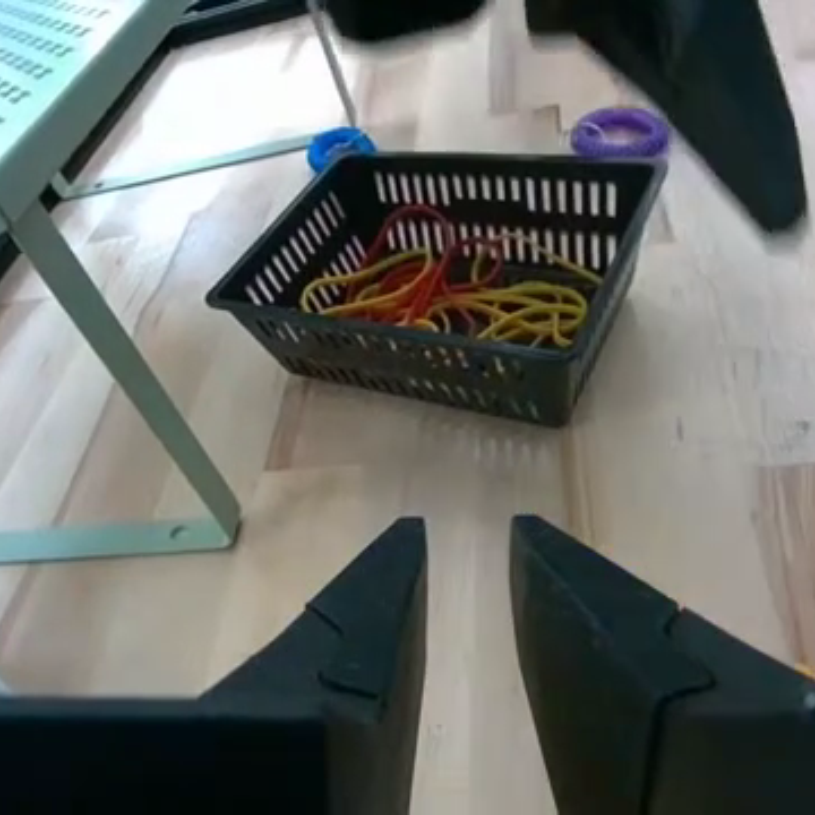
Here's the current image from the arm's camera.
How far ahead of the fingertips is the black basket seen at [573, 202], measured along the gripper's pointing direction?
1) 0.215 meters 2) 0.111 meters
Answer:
1
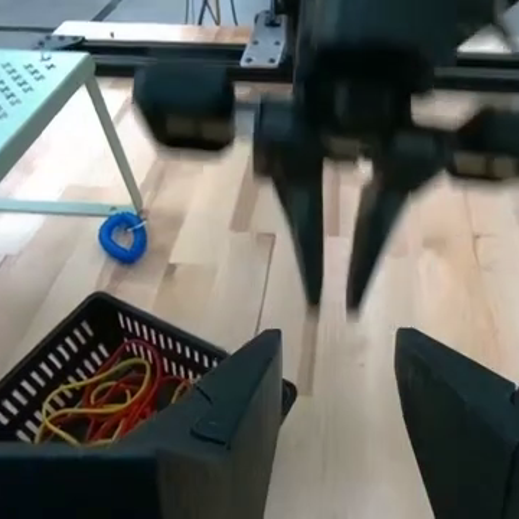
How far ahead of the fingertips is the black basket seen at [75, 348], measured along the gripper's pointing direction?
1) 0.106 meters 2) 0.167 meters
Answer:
2
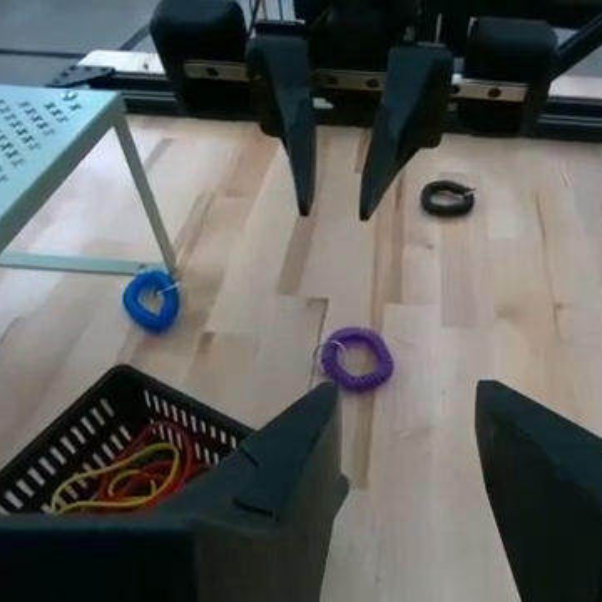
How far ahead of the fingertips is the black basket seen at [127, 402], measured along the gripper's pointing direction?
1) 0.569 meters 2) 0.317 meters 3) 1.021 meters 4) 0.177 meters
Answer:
4
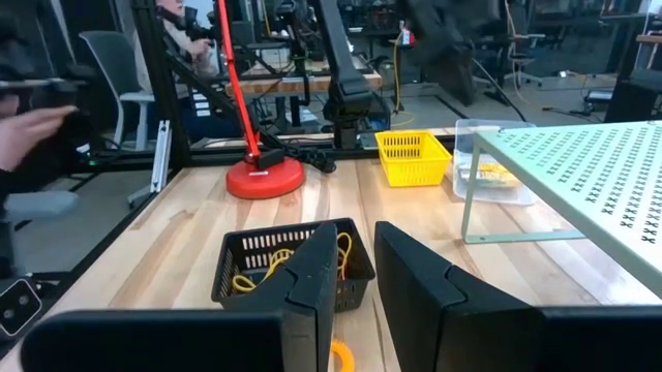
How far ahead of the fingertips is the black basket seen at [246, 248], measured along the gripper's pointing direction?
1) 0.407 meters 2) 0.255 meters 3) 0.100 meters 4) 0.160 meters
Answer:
2
